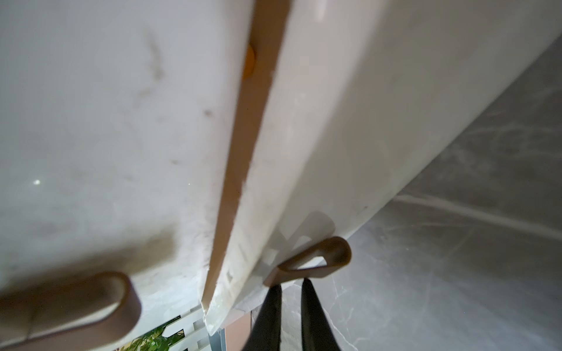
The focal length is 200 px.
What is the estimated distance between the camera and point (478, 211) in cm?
7.5

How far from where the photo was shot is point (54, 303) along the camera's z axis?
4.7 cm

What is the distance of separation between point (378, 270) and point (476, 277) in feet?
0.137

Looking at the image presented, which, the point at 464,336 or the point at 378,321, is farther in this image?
the point at 378,321

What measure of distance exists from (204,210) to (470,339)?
117 mm

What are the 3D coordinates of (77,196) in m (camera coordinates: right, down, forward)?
(-0.041, 0.004, 0.039)

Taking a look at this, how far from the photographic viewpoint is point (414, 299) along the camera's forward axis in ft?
0.319

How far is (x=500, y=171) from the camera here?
69 millimetres

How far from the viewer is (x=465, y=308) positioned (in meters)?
0.082

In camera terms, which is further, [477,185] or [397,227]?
[397,227]

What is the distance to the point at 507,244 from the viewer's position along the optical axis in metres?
0.070

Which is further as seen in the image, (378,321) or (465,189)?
(378,321)

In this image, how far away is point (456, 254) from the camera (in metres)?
0.082

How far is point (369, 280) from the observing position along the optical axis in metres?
0.116

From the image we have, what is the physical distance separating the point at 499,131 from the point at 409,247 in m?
0.056

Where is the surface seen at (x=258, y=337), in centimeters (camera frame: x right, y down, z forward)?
(-0.9, 4.7, 6.2)

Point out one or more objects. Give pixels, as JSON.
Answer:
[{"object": "paint cans", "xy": [249, 61]}]
